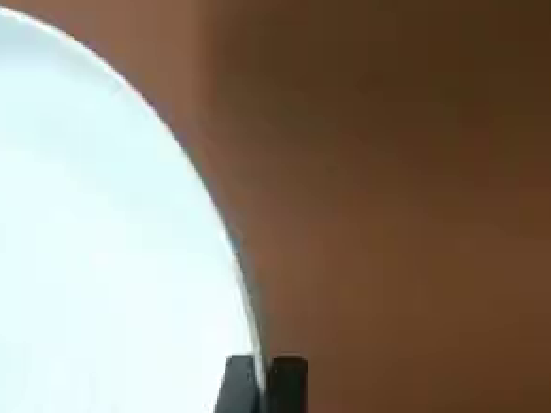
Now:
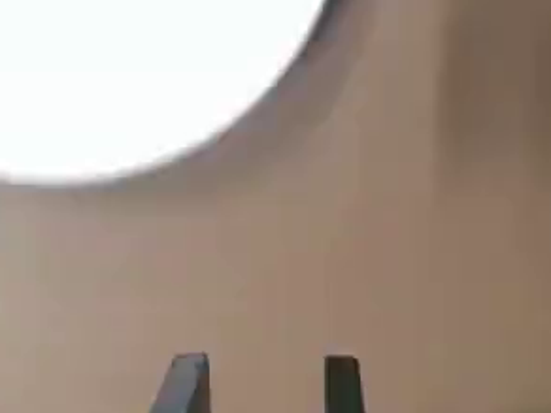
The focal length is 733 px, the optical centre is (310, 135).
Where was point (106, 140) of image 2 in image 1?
out of view
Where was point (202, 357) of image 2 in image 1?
on the gripper
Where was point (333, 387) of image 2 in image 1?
on the gripper
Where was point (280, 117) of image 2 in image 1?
out of view
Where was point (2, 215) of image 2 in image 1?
out of view
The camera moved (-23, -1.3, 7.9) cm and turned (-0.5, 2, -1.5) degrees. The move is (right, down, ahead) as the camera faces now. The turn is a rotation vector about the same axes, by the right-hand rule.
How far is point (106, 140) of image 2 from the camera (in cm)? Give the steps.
In image 1: out of view, so can't triangulate
Depth by eye: about 24.9 cm
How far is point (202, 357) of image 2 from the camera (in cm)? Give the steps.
In image 1: it moves with the camera, so can't triangulate
Depth by eye: about 14.9 cm
